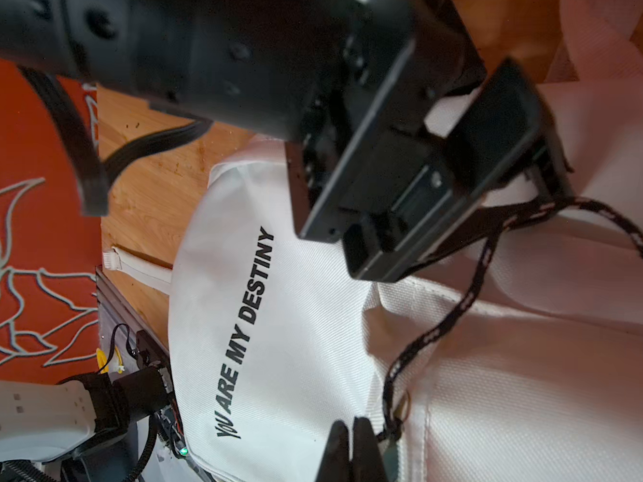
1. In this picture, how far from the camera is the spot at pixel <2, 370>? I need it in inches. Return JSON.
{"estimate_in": 25.7}
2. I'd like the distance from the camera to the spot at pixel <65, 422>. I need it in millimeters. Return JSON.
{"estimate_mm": 386}
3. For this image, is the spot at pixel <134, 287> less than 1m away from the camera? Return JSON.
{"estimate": true}
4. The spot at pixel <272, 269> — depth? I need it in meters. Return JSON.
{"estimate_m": 0.211}
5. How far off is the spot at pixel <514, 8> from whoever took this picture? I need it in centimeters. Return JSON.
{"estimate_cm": 17.6}
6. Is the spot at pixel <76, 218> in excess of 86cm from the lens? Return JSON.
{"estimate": false}
